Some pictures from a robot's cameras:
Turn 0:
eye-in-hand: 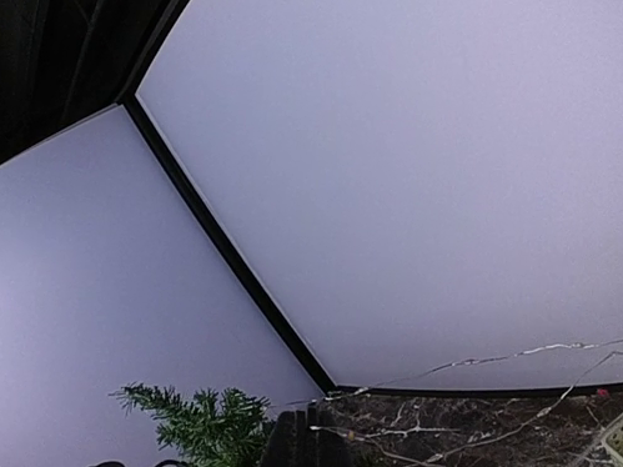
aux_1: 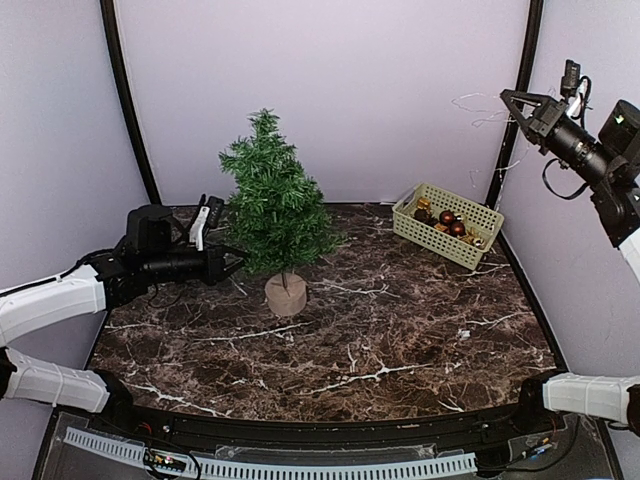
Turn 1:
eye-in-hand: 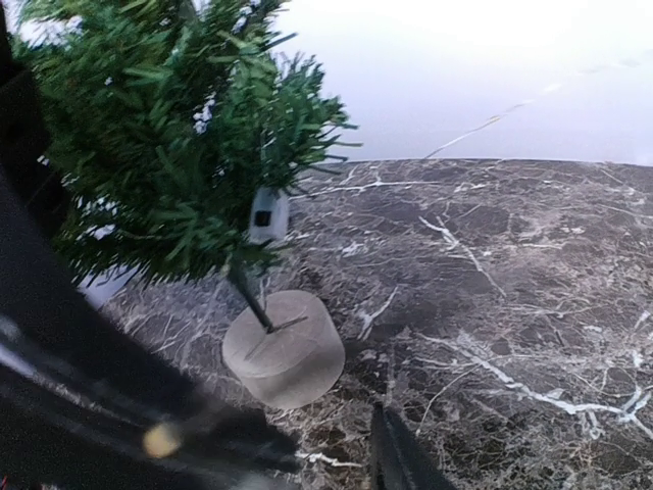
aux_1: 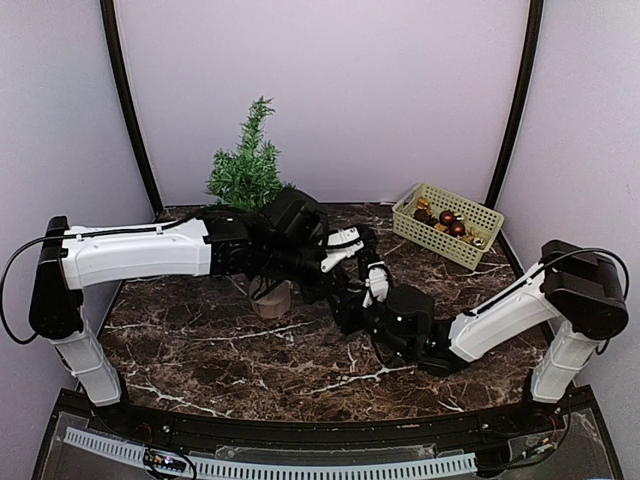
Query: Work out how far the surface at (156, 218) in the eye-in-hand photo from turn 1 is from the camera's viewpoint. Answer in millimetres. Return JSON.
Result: {"estimate_mm": 158}
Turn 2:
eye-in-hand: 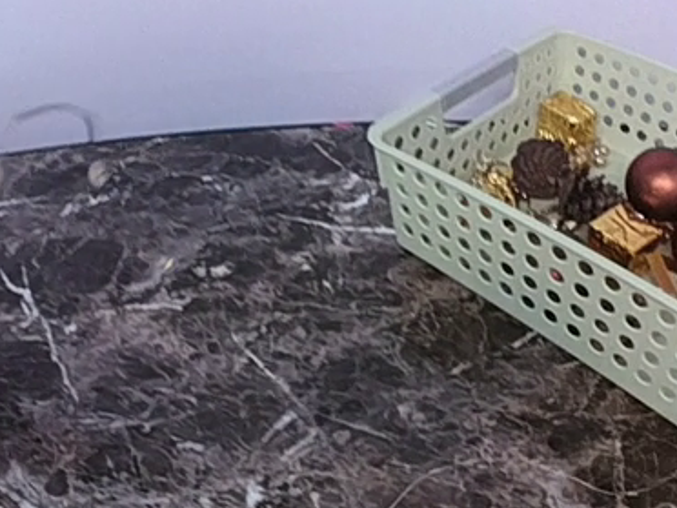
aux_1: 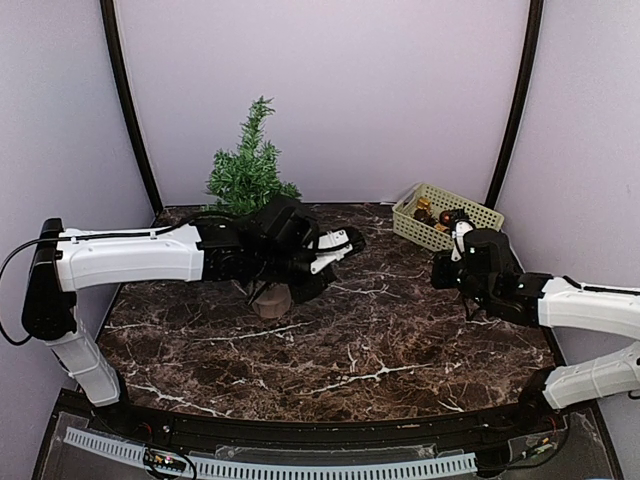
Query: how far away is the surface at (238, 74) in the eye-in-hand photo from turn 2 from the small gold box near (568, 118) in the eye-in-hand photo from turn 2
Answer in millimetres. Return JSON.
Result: {"estimate_mm": 280}
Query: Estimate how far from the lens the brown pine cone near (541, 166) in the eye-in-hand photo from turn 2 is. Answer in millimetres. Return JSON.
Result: {"estimate_mm": 391}
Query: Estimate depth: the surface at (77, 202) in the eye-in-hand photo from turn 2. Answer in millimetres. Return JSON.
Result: {"estimate_mm": 493}
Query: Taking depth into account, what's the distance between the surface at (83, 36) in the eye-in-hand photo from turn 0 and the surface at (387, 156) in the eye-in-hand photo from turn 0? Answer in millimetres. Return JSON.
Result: {"estimate_mm": 3242}
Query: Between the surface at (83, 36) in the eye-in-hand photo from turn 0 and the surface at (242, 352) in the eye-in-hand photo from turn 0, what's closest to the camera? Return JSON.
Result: {"estimate": "surface at (242, 352) in the eye-in-hand photo from turn 0"}
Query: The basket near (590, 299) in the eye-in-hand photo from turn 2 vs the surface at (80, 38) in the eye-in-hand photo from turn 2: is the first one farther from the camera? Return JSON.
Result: {"estimate": false}
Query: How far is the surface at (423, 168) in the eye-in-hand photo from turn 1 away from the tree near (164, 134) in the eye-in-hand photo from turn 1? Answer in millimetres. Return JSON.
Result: {"estimate_mm": 458}
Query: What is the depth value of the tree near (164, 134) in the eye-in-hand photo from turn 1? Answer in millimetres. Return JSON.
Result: {"estimate_mm": 136}
